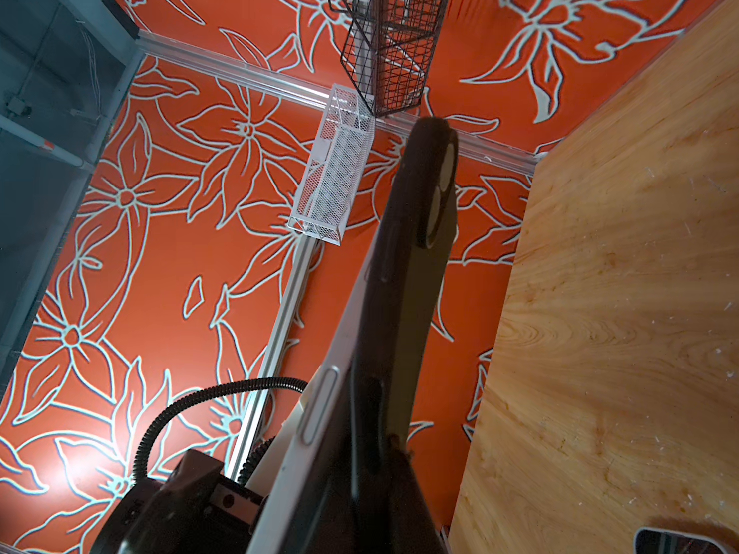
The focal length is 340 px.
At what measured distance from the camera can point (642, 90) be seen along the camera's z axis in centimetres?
40.7

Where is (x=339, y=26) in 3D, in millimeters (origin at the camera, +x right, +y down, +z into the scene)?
(-52, -400, 554)

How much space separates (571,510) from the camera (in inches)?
13.74

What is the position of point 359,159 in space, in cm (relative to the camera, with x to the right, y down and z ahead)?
(-2.1, -22.9, 68.9)

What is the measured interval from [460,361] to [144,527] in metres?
0.662

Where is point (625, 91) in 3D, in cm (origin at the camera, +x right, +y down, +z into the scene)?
(35.1, -23.8, 44.4)

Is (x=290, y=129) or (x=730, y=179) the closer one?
(x=730, y=179)

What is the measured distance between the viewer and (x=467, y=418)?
70.4cm

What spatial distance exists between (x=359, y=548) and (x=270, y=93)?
0.866 m

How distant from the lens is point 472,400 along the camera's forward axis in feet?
2.320

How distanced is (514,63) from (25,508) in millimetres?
1182

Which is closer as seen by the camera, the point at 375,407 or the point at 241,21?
the point at 375,407

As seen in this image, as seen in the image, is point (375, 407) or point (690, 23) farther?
point (690, 23)

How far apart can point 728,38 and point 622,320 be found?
26.7cm

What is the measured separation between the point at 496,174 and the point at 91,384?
0.960m

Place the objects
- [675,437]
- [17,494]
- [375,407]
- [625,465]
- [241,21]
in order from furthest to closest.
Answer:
[17,494]
[241,21]
[625,465]
[675,437]
[375,407]

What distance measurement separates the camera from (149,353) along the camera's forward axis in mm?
713

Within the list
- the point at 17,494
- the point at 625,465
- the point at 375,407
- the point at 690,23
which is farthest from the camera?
the point at 17,494

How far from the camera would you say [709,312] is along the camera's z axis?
258mm

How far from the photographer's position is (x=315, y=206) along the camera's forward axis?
2.025ft

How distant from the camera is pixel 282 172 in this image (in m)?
0.752

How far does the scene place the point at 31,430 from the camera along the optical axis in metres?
0.698

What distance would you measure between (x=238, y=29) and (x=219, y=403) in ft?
2.309
